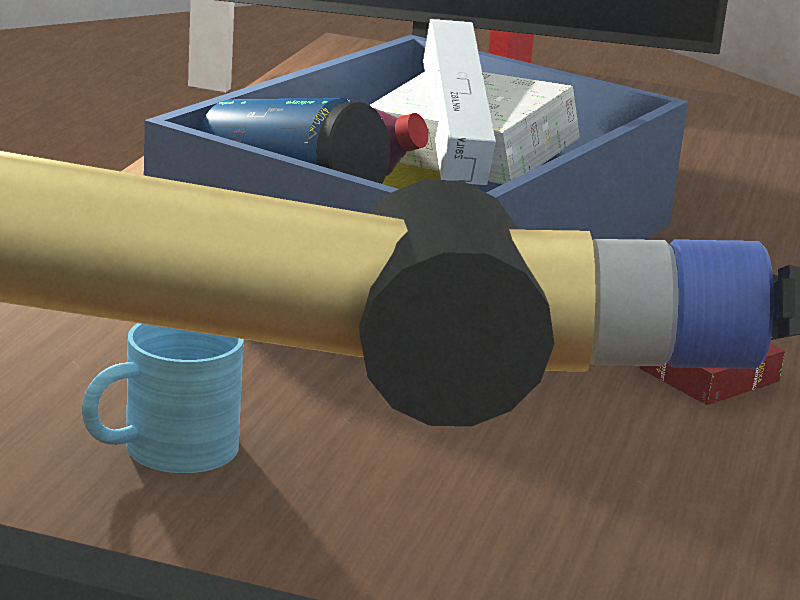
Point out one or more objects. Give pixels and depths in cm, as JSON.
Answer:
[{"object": "box", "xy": [459, 102], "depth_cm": 144.4}]

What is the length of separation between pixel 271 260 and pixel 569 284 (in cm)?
14.3

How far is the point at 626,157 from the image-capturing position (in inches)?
57.05

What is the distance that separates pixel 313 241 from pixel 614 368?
0.53 meters

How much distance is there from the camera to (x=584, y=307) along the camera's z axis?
0.81 metres

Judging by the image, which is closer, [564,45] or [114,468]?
[114,468]

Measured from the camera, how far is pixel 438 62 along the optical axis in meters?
1.49

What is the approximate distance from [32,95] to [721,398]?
3.20 metres

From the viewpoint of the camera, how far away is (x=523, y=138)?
56.66 inches

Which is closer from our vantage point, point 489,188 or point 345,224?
point 345,224

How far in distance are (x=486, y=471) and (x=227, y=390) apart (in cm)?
18.1

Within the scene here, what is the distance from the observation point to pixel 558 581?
1004mm

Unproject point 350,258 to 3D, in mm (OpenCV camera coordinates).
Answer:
(-23, -20, 800)

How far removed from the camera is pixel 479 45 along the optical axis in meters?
4.95

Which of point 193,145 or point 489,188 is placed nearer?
point 193,145

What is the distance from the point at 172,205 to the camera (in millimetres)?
789

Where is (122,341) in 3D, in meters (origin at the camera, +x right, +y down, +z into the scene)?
(-0.207, 0.031, 1.259)

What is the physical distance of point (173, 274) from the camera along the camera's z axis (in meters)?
0.78
